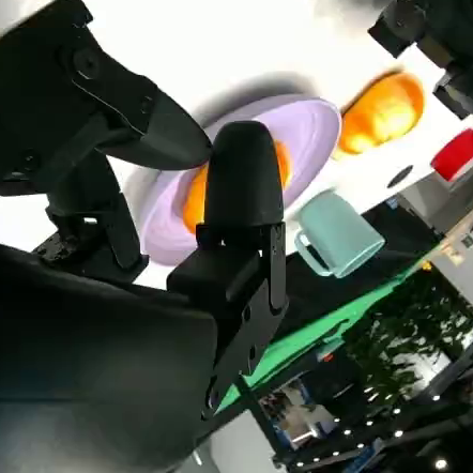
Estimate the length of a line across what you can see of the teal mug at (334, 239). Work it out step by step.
Physical size: about 10.5 cm
Endpoints: (303, 208), (360, 265)
Size in pixels = sqrt((360 - 303)^2 + (265 - 208)^2) = 81 px
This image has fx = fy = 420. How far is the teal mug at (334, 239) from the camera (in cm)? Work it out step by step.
Distance from the camera = focal length * physical size / size in pixels = 420 * 10.5 / 81 = 54.4 cm
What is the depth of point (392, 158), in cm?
61.2
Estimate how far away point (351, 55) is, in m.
0.32
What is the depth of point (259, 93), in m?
0.29
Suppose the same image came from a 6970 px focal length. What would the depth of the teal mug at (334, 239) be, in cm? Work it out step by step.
Distance from the camera = focal length * physical size / size in pixels = 6970 * 10.5 / 81 = 903.5 cm
